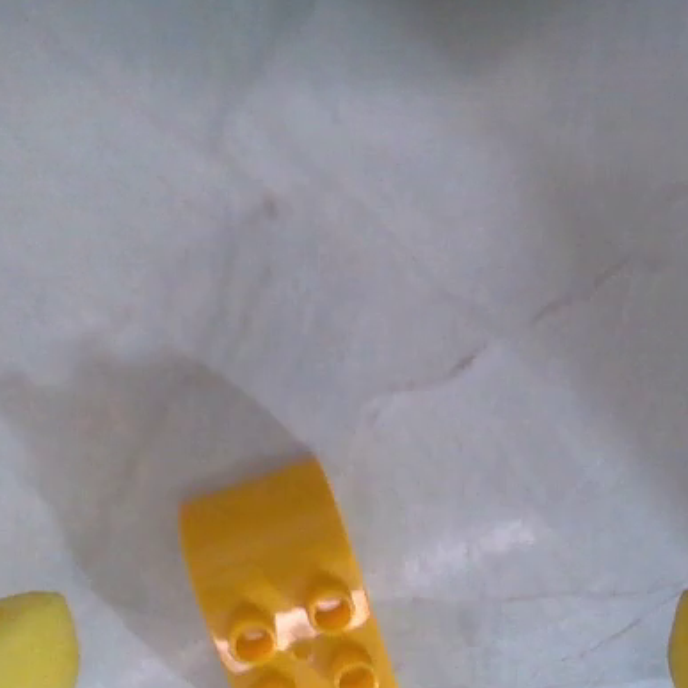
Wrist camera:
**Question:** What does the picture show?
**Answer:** A close view of a yellow-orange studded toy brick on a whitish veined surface, between two yellow gripper fingertips.

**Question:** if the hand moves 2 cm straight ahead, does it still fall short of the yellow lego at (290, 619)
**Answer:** Yep.

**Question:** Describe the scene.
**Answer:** A yellow-orange toy building block with a curved end and round hollow studs sits on a pale, marble-like surface with faint veins. It casts a soft shadow to its left. Yellow gripper fingertips show at the lower left and right edges.

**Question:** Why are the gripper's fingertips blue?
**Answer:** They aren't blue; the fingertips are yellow.

